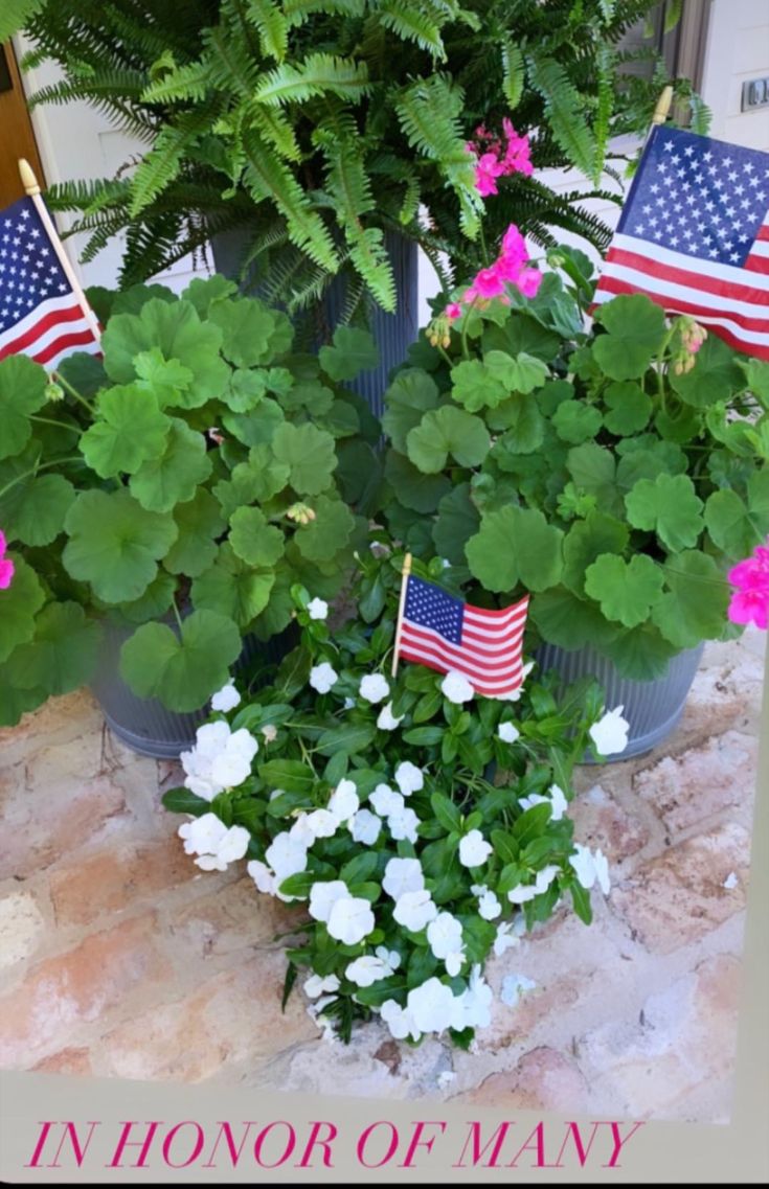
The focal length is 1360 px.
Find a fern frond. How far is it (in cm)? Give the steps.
Pixel: (287, 200)
Edge pixels: (244, 136), (335, 271)
Span in the image = √((335 − 244)² + (271 − 136)²) = 163 px
Actual span ≈ 20.9 cm
Depth = focal length × actual span ÷ span in the image = 1360 × 20.9 ÷ 163 = 174.4 cm
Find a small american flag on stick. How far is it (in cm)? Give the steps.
Pixel: (462, 638)
Edge pixels: (401, 607), (521, 667)
Span in the image = √((521 − 401)² + (667 − 607)²) = 134 px
Actual span ≈ 14.8 cm
Depth = focal length × actual span ÷ span in the image = 1360 × 14.8 ÷ 134 = 150.2 cm
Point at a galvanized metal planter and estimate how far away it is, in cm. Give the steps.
Pixel: (150, 711)
Edge pixels: (103, 713), (293, 644)
Span in the image = √((293 − 103)² + (713 − 644)²) = 202 px
Actual span ≈ 26.4 cm
Depth = focal length × actual span ÷ span in the image = 1360 × 26.4 ÷ 202 = 177.7 cm
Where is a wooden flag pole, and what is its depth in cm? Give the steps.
Pixel: (58, 243)
Edge pixels: (19, 159), (100, 340)
Span in the image = √((100 − 19)² + (340 − 159)²) = 198 px
Actual span ≈ 22.5 cm
Depth = focal length × actual span ÷ span in the image = 1360 × 22.5 ÷ 198 = 154.5 cm
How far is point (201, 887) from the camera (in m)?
1.679
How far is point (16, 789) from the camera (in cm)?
181.6
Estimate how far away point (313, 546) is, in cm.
157.9
